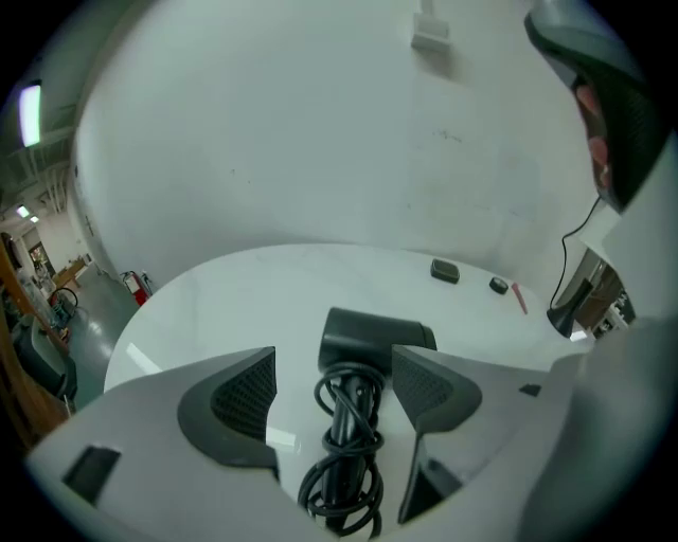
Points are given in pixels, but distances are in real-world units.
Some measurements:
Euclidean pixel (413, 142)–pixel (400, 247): 26.9 centimetres
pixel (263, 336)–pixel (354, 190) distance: 36.6 centimetres
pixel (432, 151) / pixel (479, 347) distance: 41.5 centimetres
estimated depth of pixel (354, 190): 36.8 centimetres
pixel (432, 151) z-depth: 29.0 centimetres
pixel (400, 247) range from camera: 43.3 centimetres
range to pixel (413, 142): 28.6 centimetres
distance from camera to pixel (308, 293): 29.4 centimetres
